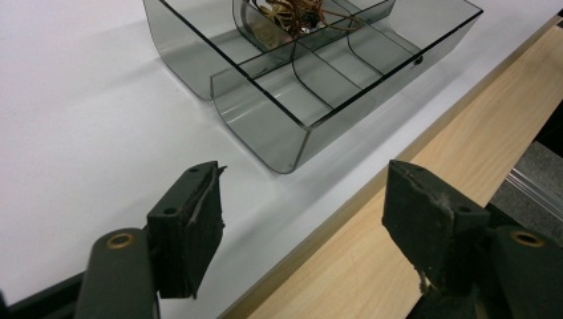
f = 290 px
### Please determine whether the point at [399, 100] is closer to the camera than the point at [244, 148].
no

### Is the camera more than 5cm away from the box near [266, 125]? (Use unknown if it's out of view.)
yes

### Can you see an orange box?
no

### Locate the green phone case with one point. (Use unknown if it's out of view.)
unknown

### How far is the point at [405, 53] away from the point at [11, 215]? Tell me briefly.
Somewhere around 22cm.

